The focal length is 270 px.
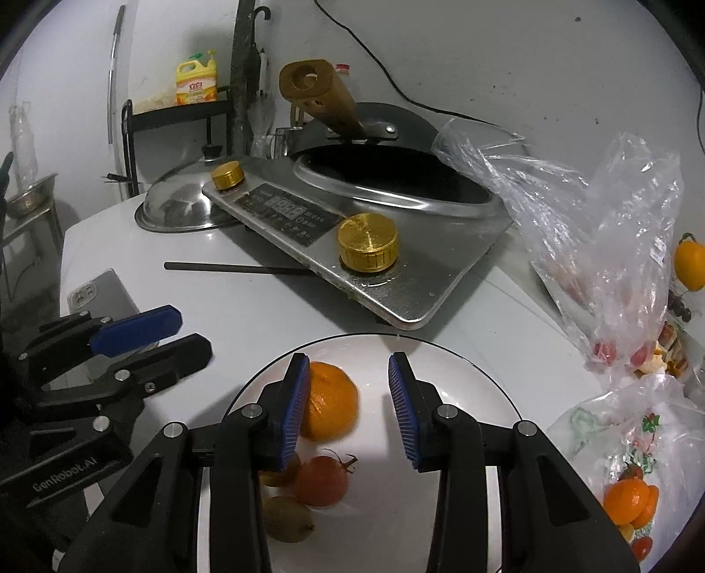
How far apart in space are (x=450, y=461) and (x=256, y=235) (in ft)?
1.116

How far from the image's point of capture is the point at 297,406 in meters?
0.091

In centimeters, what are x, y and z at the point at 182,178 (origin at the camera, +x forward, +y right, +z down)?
(38.6, -29.4, -19.4)

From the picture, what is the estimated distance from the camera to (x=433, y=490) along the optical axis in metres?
0.118

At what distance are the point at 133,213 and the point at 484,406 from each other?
1.973 feet

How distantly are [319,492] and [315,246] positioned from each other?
161mm

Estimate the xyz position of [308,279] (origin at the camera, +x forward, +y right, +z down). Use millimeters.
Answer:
(274, -40, -9)

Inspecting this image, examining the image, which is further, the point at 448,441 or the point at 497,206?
the point at 497,206

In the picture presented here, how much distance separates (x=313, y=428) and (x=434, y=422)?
7.0 centimetres

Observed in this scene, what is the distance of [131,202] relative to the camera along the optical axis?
0.434m

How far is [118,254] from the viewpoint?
27.8 centimetres

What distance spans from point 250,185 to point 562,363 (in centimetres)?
39.2

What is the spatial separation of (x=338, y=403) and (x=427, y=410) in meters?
0.059

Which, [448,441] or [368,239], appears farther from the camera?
[368,239]

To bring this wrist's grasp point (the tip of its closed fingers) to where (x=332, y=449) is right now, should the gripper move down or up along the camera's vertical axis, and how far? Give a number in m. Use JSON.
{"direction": "down", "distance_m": 0.057}

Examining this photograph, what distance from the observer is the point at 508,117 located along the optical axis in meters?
0.397

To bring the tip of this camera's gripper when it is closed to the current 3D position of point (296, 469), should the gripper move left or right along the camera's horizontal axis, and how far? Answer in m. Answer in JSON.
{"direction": "left", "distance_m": 0.027}

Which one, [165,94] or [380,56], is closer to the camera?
[380,56]

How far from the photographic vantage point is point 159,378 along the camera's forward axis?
88mm

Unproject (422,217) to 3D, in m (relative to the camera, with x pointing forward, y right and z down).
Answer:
(0.232, 0.067, -0.063)

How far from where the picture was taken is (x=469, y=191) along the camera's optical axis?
0.281 meters

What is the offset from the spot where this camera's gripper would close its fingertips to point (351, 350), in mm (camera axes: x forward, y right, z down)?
(47, 1, 4)

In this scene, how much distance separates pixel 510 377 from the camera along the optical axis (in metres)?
0.195

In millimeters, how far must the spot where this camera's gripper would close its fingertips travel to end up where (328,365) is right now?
19

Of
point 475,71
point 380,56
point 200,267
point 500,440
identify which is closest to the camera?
point 500,440

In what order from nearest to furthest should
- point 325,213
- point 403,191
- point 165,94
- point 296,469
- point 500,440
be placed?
point 500,440, point 296,469, point 325,213, point 403,191, point 165,94

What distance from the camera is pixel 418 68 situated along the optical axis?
45.0cm
